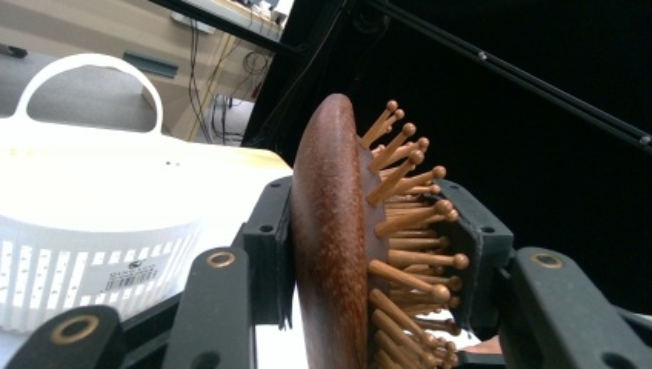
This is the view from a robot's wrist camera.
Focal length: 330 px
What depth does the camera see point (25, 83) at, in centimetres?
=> 144.4 centimetres
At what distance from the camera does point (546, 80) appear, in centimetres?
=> 100.5 centimetres
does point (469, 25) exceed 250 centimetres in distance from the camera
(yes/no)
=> no
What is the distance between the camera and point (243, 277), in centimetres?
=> 6.9 centimetres
